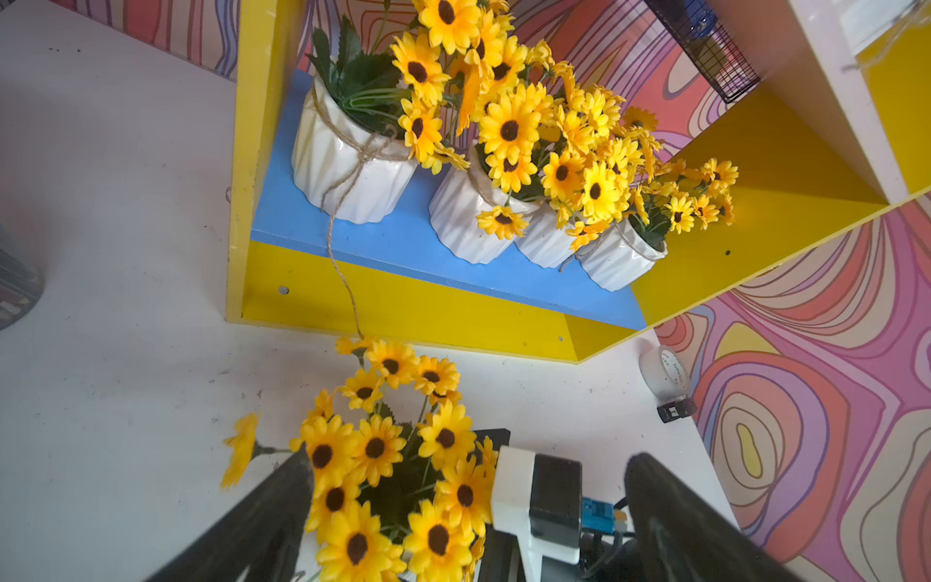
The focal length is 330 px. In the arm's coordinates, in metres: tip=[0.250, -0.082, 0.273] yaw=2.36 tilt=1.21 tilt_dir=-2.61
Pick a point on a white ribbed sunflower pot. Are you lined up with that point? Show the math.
White ribbed sunflower pot: at (325, 158)
Where the gripper would land if it went straight down: (343, 512)
Offset right in the picture ~ -0.071 m
Offset up in the picture ~ 0.186 m
Picture right, in the arm's axes = (cos(yaw), sin(yaw)) = (cos(2.36), sin(2.36)) = (-0.710, 0.704)
Picture up, in the arm's axes = (-sin(yaw), cos(yaw)) = (-0.704, -0.710)
Move = offset right * picture right + offset up * picture up = -0.071 * (-0.710, 0.704) + 0.186 * (-0.704, -0.710) = (-0.081, -0.182) m
New position = tip + move = (0.250, -0.082) + (-0.081, -0.182) = (0.169, -0.264) m
Length of the move = sqrt((-0.081)**2 + (-0.182)**2) = 0.199 m
Lined up (within 0.02 m)? 0.199 >= 0.02, so no
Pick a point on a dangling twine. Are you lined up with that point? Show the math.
Dangling twine: at (370, 152)
Where the gripper would land if it went straight down: (343, 512)
Offset right in the picture ~ -0.047 m, after correcting for the viewing angle (in raw pixels, the point is right of the landing spot)
Offset up in the picture ~ 0.185 m
Picture right, in the arm's axes = (cos(yaw), sin(yaw)) = (cos(2.36), sin(2.36)) = (-0.710, 0.704)
Picture up, in the arm's axes = (-sin(yaw), cos(yaw)) = (-0.704, -0.710)
Move = offset right * picture right + offset up * picture up = -0.047 * (-0.710, 0.704) + 0.185 * (-0.704, -0.710) = (-0.097, -0.164) m
New position = tip + move = (0.250, -0.082) + (-0.097, -0.164) = (0.153, -0.246) m
Length of the move = sqrt((-0.097)**2 + (-0.164)**2) = 0.191 m
Lined up (within 0.02 m)? 0.191 >= 0.02, so no
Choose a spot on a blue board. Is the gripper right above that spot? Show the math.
Blue board: at (399, 247)
Where the gripper would land if it went straight down: (343, 512)
Offset right in the picture ~ 0.005 m
Offset up in the picture ~ 0.184 m
Picture right, in the arm's axes = (cos(yaw), sin(yaw)) = (cos(2.36), sin(2.36)) = (-0.710, 0.704)
Picture up, in the arm's axes = (-sin(yaw), cos(yaw)) = (-0.704, -0.710)
Move = offset right * picture right + offset up * picture up = 0.005 * (-0.710, 0.704) + 0.184 * (-0.704, -0.710) = (-0.133, -0.127) m
New position = tip + move = (0.250, -0.082) + (-0.133, -0.127) = (0.117, -0.209) m
Length of the move = sqrt((-0.133)**2 + (-0.127)**2) = 0.184 m
Lined up (within 0.02 m)? 0.184 >= 0.02, so no
